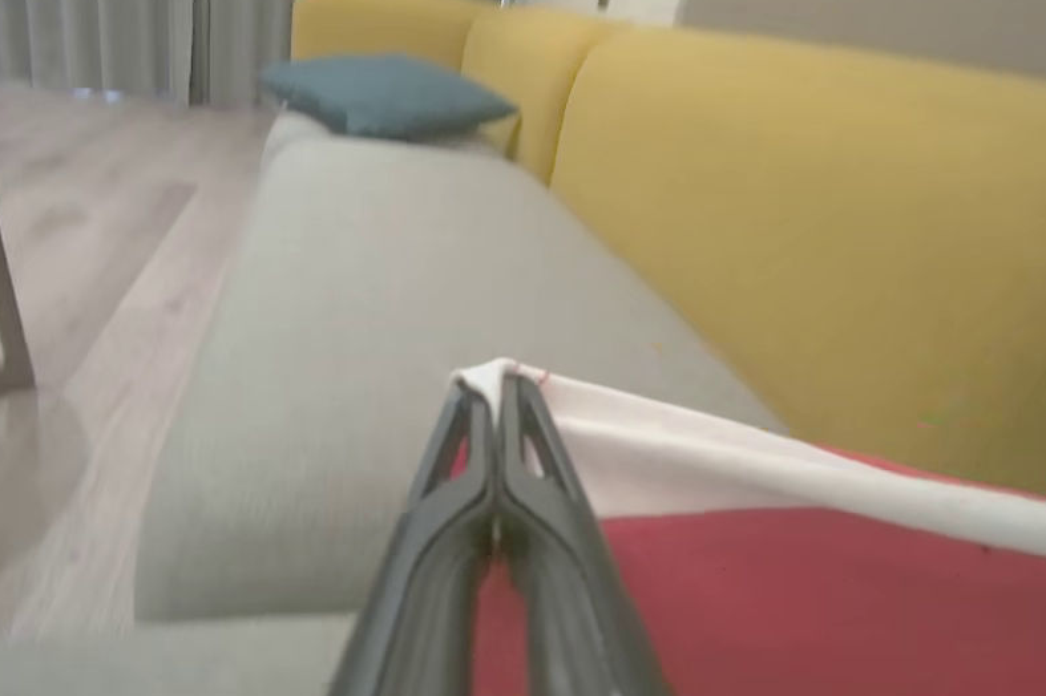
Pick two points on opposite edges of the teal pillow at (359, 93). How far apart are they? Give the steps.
Real size ≈ 59.2 cm
Opposite edges: (264, 87), (509, 104)
Size in the image = sqrt((509 - 264)^2 + (104 - 87)^2) = 246 px
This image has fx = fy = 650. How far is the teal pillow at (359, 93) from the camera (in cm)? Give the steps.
Distance = focal length * real size / size in the image = 650 * 59.2 / 246 = 156.4 cm
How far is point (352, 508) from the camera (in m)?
0.439
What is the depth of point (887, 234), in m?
0.584
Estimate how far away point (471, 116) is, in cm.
155.0
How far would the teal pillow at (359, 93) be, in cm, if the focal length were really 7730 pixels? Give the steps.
Distance = focal length * real size / size in the image = 7730 * 59.2 / 246 = 1860.2 cm
